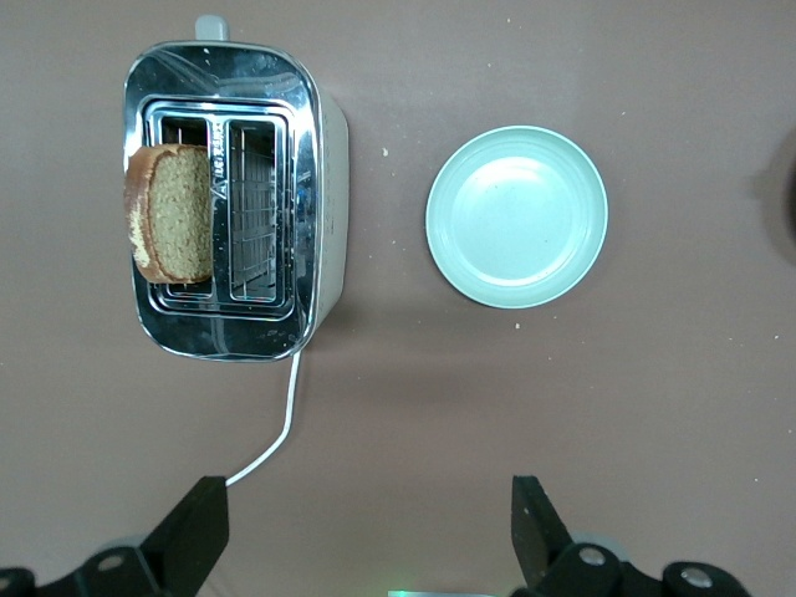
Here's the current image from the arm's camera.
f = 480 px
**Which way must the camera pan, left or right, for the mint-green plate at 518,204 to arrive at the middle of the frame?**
right

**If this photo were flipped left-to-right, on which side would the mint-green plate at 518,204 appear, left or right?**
left

